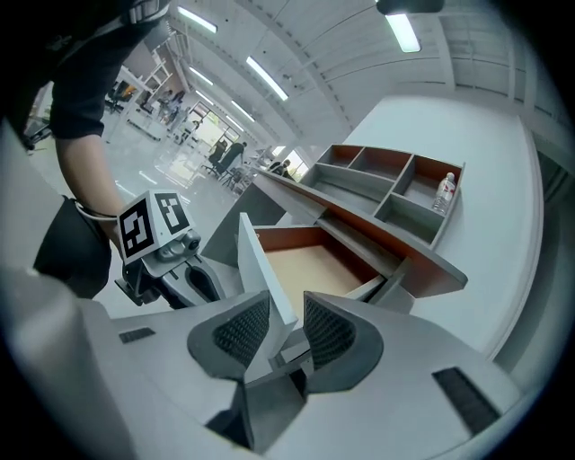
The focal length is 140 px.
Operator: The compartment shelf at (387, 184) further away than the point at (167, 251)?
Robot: yes
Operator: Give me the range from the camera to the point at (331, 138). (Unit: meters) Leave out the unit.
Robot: 3.035
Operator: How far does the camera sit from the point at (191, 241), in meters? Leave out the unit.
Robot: 0.161
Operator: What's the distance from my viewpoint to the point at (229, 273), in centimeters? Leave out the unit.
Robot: 93.5
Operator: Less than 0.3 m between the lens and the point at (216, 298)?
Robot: yes
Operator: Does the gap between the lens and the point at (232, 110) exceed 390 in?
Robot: no
